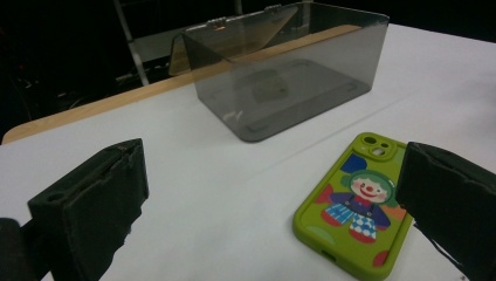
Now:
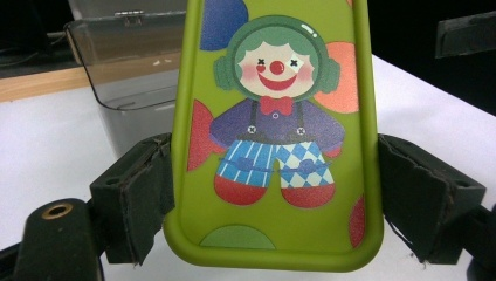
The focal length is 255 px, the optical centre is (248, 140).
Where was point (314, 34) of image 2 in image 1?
moved
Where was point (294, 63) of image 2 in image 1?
moved
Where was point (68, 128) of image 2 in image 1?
[181, 111]
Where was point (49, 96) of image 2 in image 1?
[160, 95]
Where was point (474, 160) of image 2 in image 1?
out of view
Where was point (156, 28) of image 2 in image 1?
[234, 30]
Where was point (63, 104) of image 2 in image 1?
[172, 98]
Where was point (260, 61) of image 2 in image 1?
moved
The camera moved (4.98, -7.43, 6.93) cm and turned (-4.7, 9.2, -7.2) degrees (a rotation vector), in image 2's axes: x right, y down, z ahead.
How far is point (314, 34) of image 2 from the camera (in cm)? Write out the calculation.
Same point in image 1: it moved, so can't triangulate
Depth: about 9.4 cm
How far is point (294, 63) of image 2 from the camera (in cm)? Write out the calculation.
Same point in image 1: it moved, so can't triangulate
Depth: about 9.2 cm
